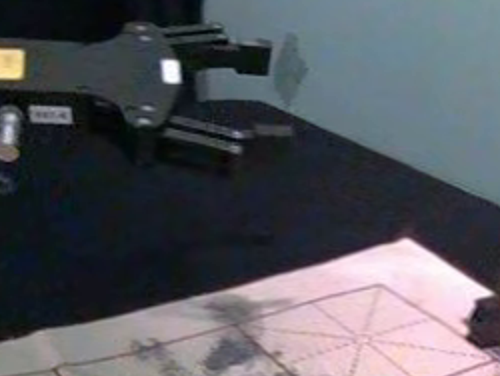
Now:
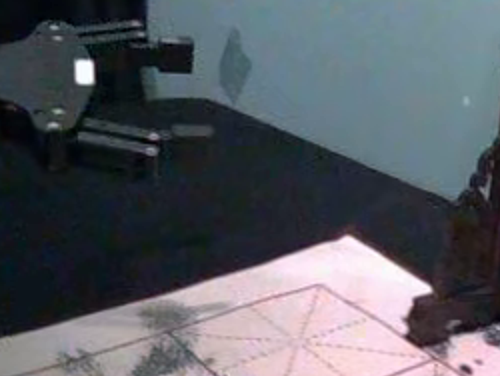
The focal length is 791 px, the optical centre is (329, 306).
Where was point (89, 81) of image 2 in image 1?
[175, 80]
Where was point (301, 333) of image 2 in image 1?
[364, 330]
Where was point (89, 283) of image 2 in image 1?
[156, 275]
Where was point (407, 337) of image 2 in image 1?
[467, 337]
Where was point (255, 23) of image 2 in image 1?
[312, 28]
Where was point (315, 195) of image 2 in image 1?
[370, 197]
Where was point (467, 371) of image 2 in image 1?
out of view
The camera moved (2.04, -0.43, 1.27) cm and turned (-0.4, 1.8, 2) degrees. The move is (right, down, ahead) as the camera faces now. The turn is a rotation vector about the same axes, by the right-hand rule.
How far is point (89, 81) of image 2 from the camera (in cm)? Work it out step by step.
Same point in image 1: (175, 80)
Lens distortion: small
Without the rotation = (175, 80) rotated by (0.4, -1.8, -2) degrees = (141, 78)
Disparity in x = 141 - 89 = 52 px
Pixels from centre = 141 - 329 = -188 px
Depth = (focal length * move right - pixels from centre * move ahead) / disparity = (791 * 2.04 - (-188) * 1.27) / 52 = (1613.64 - (-238.76)) / 52 = 1852.4 / 52 = 35.6 cm
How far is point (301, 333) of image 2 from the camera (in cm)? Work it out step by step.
Same point in image 1: (364, 330)
Lens distortion: small
Without the rotation = (364, 330) rotated by (0.4, -1.8, -2) degrees = (340, 324)
Disparity in x = 340 - 301 = 39 px
Pixels from centre = 340 - 329 = 11 px
Depth = (focal length * move right - pixels from centre * move ahead) / disparity = (791 * 2.04 - 11 * 1.27) / 39 = (1613.64 - 13.97) / 39 = 1599.67 / 39 = 41.0 cm
